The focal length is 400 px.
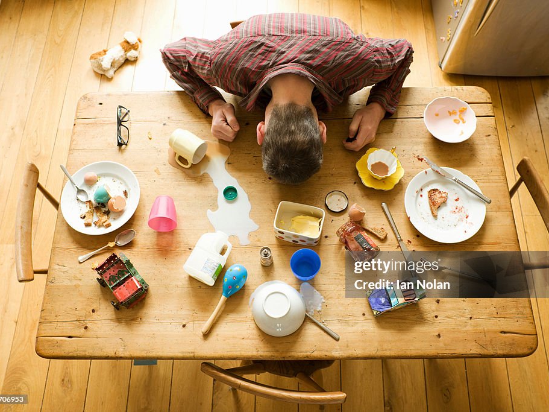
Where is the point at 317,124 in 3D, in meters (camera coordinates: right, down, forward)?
(0.14, -0.25, 1.24)

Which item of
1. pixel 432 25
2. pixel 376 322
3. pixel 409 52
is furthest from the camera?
pixel 432 25

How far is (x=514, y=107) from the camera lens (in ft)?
7.21

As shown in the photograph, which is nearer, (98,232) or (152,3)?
(98,232)

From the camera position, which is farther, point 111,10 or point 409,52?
point 111,10

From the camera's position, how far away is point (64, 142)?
7.25 feet

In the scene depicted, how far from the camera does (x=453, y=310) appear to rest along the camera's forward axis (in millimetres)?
1134

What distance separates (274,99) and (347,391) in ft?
4.20

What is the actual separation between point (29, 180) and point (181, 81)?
0.60 metres

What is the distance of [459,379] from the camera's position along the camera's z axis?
1741mm

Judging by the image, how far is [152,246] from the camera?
125cm

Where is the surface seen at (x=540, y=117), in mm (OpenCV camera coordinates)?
(1473, -491, 2170)

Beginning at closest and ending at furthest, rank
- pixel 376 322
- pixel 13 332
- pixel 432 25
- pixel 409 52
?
1. pixel 376 322
2. pixel 409 52
3. pixel 13 332
4. pixel 432 25

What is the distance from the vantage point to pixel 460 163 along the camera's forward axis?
1.32 meters

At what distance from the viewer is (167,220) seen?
1.25m

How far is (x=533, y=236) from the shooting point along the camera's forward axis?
1.97m

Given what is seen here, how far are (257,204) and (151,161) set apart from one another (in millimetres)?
398

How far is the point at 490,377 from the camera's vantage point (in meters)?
1.74

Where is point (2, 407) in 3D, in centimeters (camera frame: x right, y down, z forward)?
(-119, 88, 177)

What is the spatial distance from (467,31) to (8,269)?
2589mm

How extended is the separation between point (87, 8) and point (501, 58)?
8.11ft

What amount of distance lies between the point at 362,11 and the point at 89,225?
2.04 m
